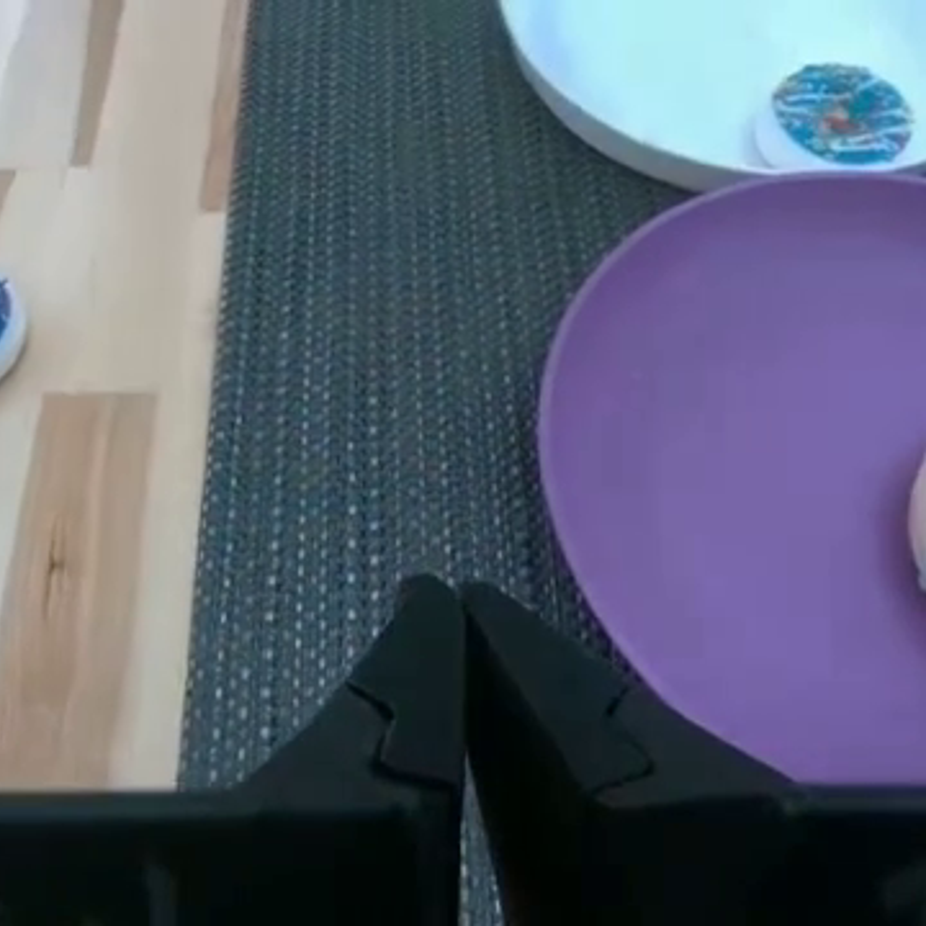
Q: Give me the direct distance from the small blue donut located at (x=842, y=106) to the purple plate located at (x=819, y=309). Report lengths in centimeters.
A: 7.8 centimeters
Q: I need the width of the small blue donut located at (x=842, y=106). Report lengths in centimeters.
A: 4.4 centimeters
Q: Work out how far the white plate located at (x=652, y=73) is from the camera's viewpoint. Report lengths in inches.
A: 12.4 inches
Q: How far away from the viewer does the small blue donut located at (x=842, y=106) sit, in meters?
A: 0.282 meters
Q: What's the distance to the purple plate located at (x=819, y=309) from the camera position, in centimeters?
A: 26.3 centimeters
